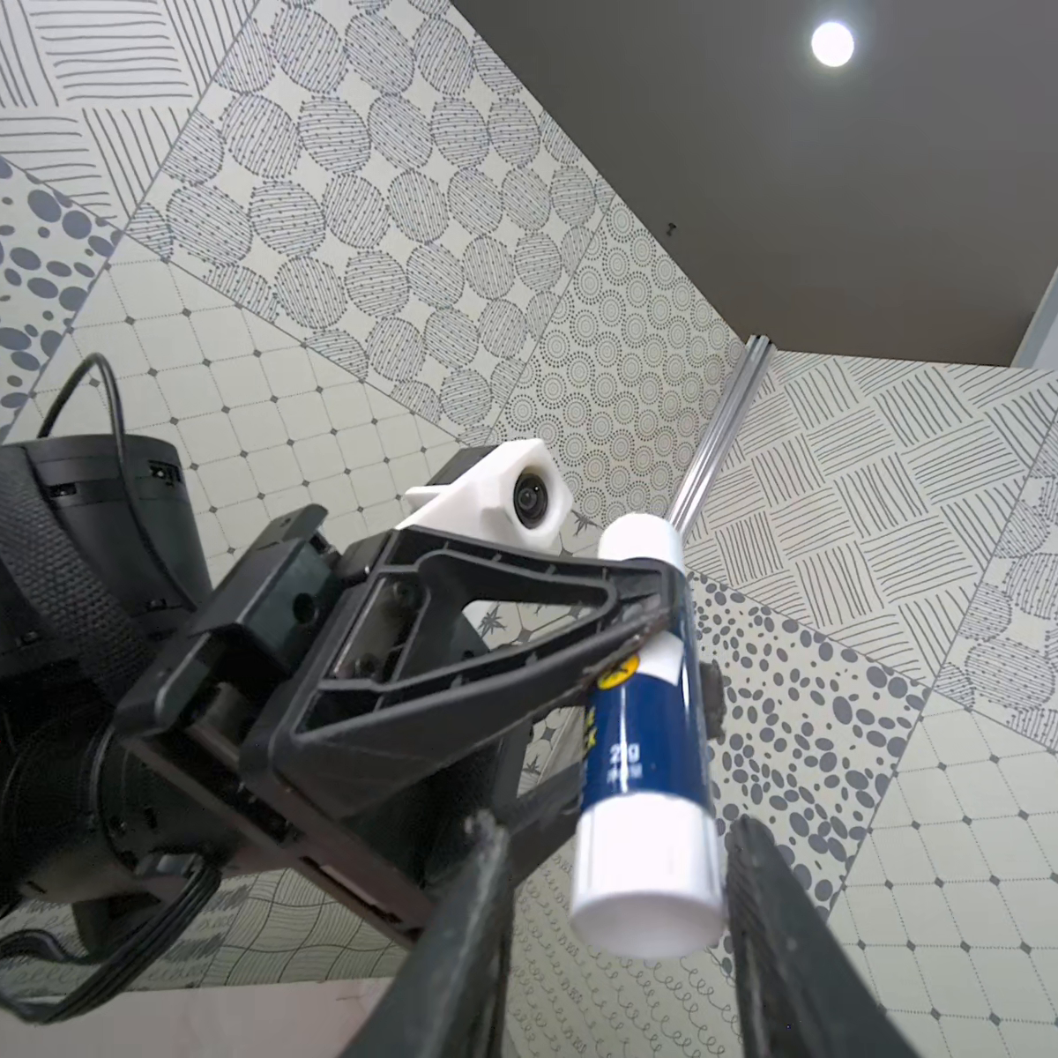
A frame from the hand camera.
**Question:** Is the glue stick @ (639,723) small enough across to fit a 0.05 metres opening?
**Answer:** yes

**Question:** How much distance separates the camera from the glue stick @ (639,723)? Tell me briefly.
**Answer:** Seen from the camera, the glue stick @ (639,723) lies at a depth of 0.107 metres.

